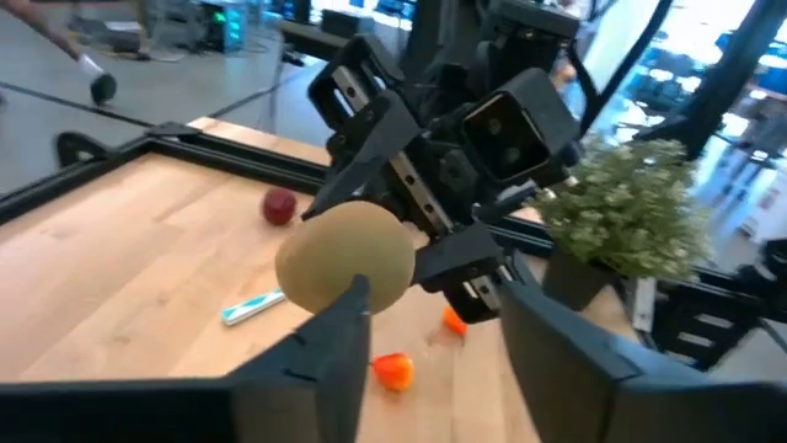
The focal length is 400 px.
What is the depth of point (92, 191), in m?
0.492
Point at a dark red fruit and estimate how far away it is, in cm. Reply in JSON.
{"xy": [279, 203], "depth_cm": 50.6}
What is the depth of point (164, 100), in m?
2.976
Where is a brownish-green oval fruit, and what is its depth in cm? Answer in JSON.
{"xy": [353, 241], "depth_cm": 14.0}
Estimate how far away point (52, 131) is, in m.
2.260
